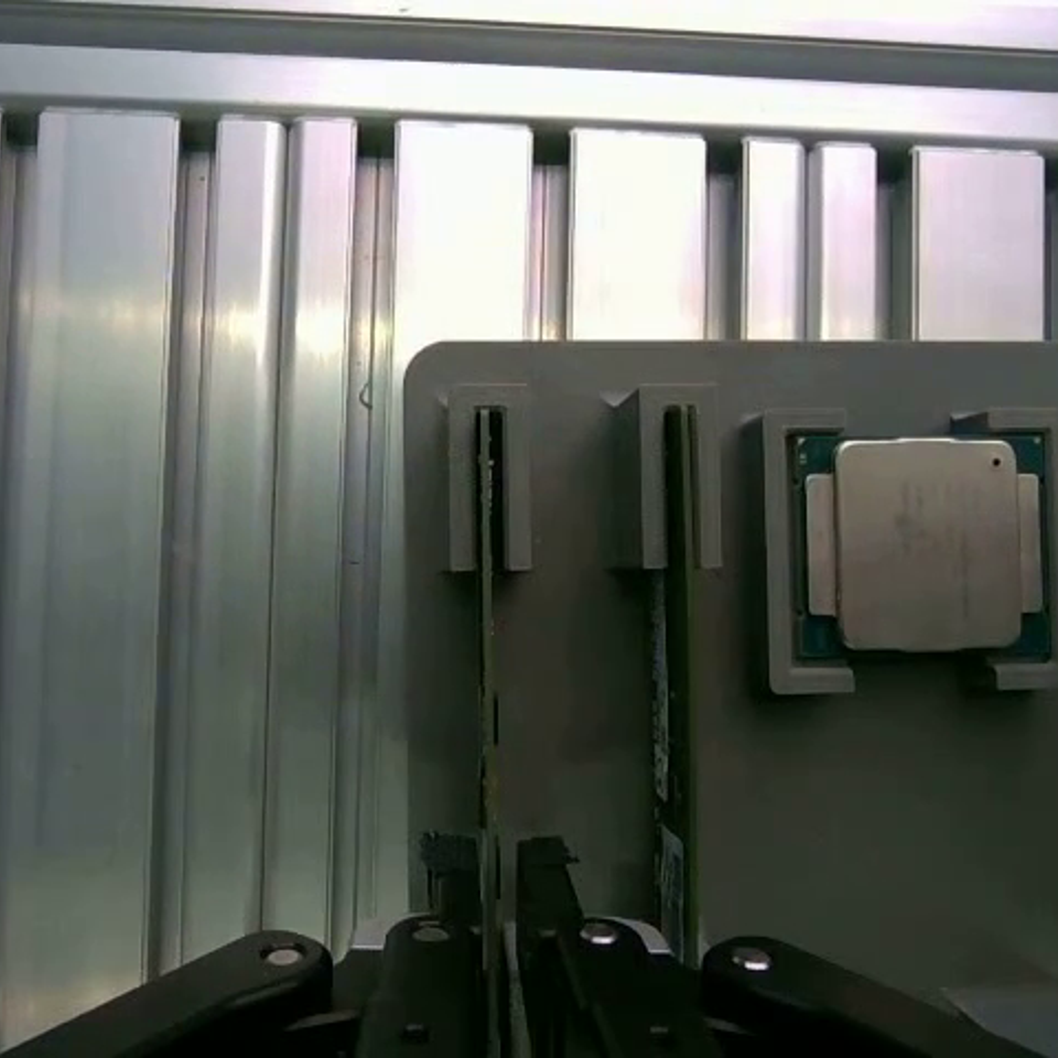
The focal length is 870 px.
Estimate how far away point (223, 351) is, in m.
0.193
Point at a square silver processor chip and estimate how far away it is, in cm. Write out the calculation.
Pixel: (929, 505)
Edges: (924, 438), (931, 650)
Size in the image = sqrt((931 - 924)^2 + (650 - 438)^2) = 212 px
Real size: about 4.3 cm
Depth = focal length * real size / size in the image = 870 * 4.3 / 212 = 17.6 cm
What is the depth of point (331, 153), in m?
0.195
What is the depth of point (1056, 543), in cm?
17.7
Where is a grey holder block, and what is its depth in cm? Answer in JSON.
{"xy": [644, 408], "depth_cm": 16.5}
